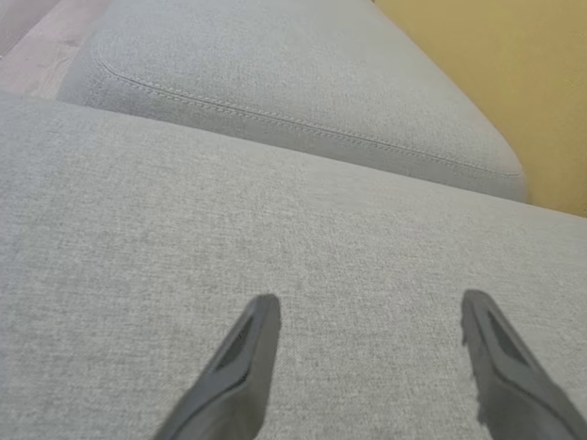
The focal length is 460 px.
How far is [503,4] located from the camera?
0.792 meters

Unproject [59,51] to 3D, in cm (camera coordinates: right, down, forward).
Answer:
(-57.5, -41.7, 128.3)

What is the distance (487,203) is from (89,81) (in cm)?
37.8

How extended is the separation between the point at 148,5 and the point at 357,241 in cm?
47.5

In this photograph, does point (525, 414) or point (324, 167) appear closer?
point (525, 414)

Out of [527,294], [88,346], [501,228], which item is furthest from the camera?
[501,228]

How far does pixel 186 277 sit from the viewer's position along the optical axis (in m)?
0.192

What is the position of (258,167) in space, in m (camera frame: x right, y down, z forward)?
(-0.021, -0.033, 0.305)

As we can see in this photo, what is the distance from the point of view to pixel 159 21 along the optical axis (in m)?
0.544

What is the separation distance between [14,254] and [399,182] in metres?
0.253

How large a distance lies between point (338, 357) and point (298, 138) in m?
0.345

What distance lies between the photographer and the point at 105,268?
187 mm

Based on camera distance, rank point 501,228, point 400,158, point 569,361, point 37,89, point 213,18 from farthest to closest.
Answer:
point 37,89 → point 213,18 → point 400,158 → point 501,228 → point 569,361

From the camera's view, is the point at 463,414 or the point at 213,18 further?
the point at 213,18

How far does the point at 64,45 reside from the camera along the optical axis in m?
1.318

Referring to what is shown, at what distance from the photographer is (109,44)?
498 millimetres

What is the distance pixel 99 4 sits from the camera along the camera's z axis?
5.468ft

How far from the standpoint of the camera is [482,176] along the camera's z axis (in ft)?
1.810

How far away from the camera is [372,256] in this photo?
0.237 m

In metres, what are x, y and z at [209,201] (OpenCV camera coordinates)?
(-0.041, -0.009, 0.245)

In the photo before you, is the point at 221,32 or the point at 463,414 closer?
the point at 463,414

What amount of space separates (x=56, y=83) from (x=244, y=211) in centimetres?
105.4

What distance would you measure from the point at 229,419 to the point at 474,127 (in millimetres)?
600
